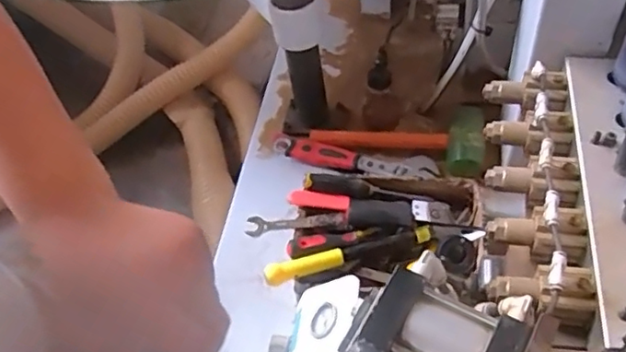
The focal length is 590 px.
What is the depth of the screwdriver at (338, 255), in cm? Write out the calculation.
Opposite edges: (263, 277), (433, 230)
Actual span parallel to the image plane ≈ 25.8 cm
Span in pixels = √((433 - 263)² + (277 - 230)²) = 176 px
Distance from the camera = focal length × actual span / span in pixels = 590 × 25.8 / 176 = 86.5 cm
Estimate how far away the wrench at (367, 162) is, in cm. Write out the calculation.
Opposite edges: (274, 148), (440, 174)
Actual span parallel to the image plane ≈ 29.7 cm
Span in pixels = √((440 - 274)² + (174 - 148)²) = 168 px
Distance from the camera = focal length × actual span / span in pixels = 590 × 29.7 / 168 = 104.3 cm
